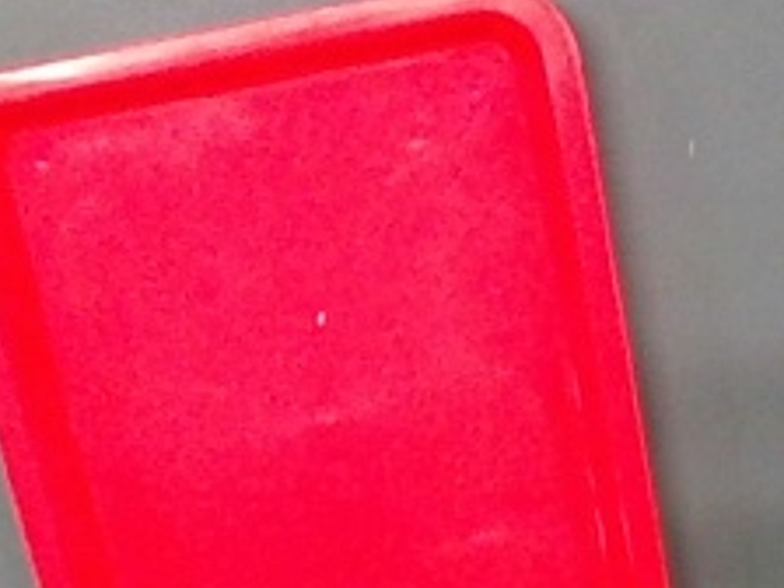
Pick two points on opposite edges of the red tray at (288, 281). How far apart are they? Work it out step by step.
Actual size ~ 26.7 cm
Opposite edges: (9, 469), (628, 348)
Apparent size = sqrt((628 - 9)**2 + (469 - 348)**2) = 631 px
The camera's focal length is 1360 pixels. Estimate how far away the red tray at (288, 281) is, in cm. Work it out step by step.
Distance = focal length * actual size / apparent size = 1360 * 26.7 / 631 = 57.5 cm
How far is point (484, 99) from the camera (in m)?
0.557
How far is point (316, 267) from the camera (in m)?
0.575
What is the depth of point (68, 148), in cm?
56.4
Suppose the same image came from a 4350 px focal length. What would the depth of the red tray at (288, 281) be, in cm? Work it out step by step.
Distance = focal length * actual size / apparent size = 4350 * 26.7 / 631 = 184.1 cm
